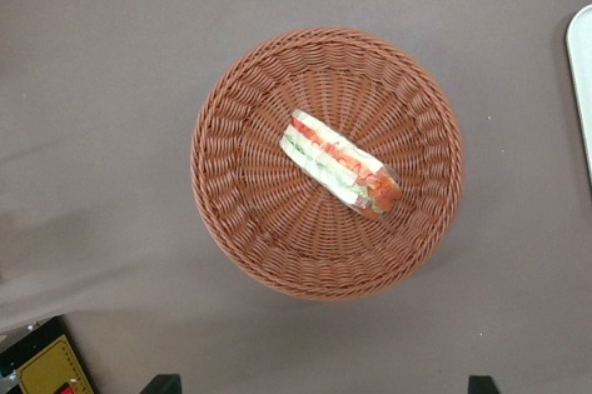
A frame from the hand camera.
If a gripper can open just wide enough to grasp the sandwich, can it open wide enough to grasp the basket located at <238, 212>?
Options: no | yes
no
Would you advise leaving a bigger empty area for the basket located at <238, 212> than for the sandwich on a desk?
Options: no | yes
yes
